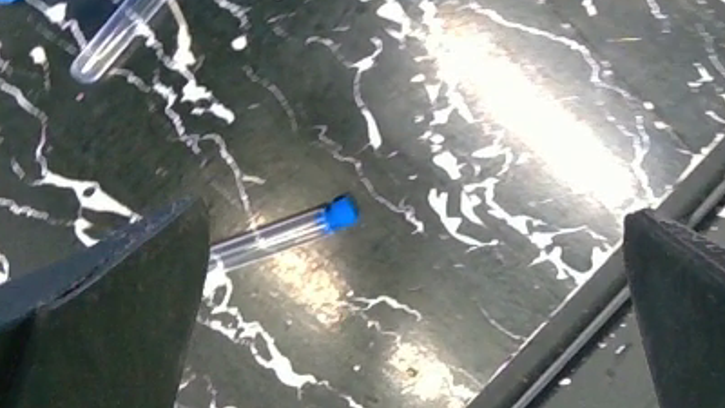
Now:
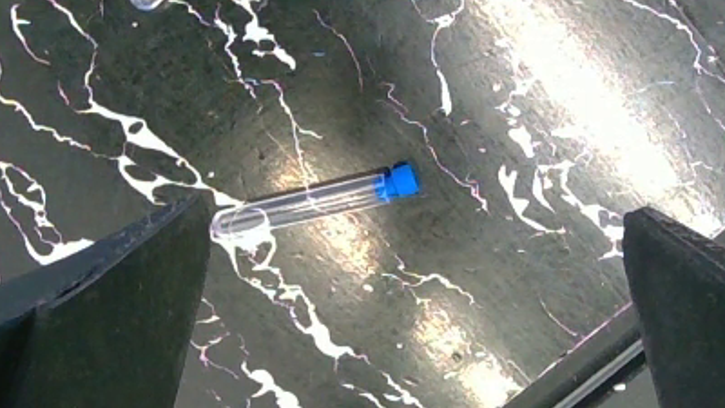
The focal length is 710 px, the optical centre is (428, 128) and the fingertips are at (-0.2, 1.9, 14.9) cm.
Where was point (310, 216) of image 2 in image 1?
[260, 255]
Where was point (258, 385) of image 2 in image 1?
out of view
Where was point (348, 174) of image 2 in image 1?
[292, 213]
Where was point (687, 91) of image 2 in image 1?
[590, 104]
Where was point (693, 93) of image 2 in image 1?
[595, 105]
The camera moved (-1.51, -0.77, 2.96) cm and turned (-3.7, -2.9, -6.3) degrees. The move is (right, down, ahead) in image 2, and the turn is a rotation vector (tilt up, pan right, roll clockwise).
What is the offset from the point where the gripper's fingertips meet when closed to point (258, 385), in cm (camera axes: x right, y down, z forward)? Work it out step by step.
Match in image 1: out of view, so can't triangulate
Depth by eye ≈ 31.6 cm
Right of the camera = (x − centre x) × depth / focal length = (258 − 428) × 31.6 / 710 = -7.6 cm
Down from the camera = (y − centre y) × depth / focal length = (385 − 128) × 31.6 / 710 = 11.4 cm
Offset = (right, down, depth) − fingertips = (-7.6, 11.4, 31.6) − (-0.2, 1.9, 14.9) = (-7.4, 9.5, 16.7) cm
Is that point where the fingertips would close? no
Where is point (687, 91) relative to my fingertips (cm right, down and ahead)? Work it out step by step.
Match in image 1: (590, 104)
Lens distortion: small
Corrected for the turn = (590, 104) rotated by (3.7, 2.9, 6.3) degrees = (633, 78)
Parallax in x = 633 − 687 = -54 px
Pixels from centre = 633 − 428 = 205 px
Depth = (focal length × move right − pixels from centre × move ahead) / parallax = (710 × (-1.51) − 205 × 2.96) / (-54) = (-1072.1 − 606.8) / (-54) = -1678.9 / (-54) = 31.1 cm
Right of the camera = (x − centre x) × depth / focal length = (687 − 428) × 31.1 / 710 = 11.3 cm
Down from the camera = (y − centre y) × depth / focal length = (91 − 128) × 31.1 / 710 = -1.6 cm
Offset = (right, down, depth) − fingertips = (11.3, -1.6, 31.1) − (-0.2, 1.9, 14.9) = (11.5, -3.5, 16.2) cm
Is that point where the fingertips would close? no
